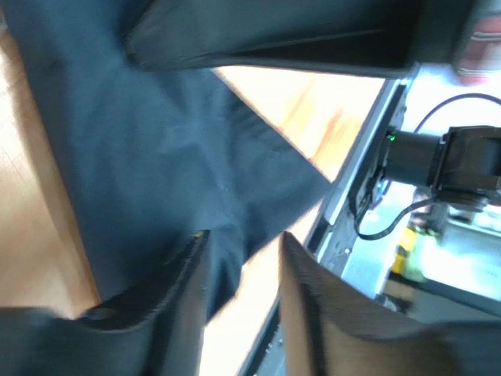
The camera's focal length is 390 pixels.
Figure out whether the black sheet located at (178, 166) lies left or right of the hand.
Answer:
left
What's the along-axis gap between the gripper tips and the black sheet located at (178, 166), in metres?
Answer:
0.023
